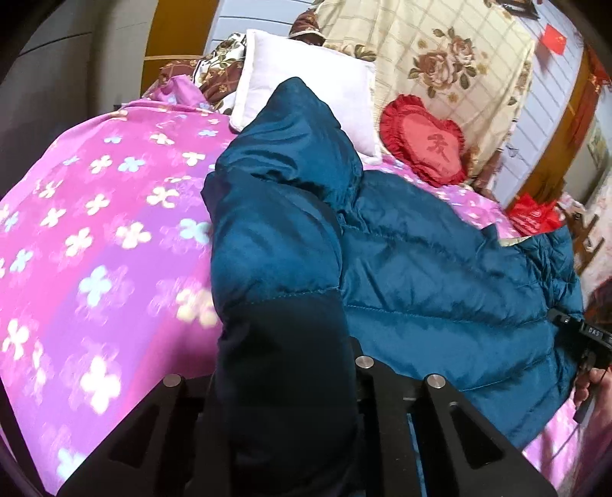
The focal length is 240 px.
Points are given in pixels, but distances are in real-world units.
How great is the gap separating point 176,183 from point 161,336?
0.21 m

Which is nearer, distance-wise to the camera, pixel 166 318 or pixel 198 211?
pixel 166 318

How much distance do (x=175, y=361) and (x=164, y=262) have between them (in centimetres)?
9.5

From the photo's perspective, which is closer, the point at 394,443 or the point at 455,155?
the point at 394,443

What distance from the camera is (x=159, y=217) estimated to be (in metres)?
0.22

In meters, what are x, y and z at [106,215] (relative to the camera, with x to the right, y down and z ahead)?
(-0.232, -0.048, 0.197)

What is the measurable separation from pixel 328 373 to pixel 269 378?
18 mm

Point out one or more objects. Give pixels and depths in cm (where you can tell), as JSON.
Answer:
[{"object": "white pillow", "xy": [330, 76], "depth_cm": 48.9}, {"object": "pink flowered cover", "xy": [96, 245]}, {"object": "red heart-shaped cushion", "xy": [428, 142], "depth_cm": 71.8}, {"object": "teal quilted puffer jacket", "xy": [440, 275]}, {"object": "floral quilt", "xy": [440, 54]}]

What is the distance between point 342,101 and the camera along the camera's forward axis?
1.664ft

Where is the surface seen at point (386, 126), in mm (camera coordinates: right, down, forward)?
(290, -470, 725)

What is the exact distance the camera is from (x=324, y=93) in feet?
1.58

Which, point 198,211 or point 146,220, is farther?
point 198,211

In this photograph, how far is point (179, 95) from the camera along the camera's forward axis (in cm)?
44.2

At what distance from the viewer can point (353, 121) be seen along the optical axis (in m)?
0.53

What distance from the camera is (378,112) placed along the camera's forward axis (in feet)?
2.32

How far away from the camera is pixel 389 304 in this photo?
16.4cm

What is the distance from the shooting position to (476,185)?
0.79 m
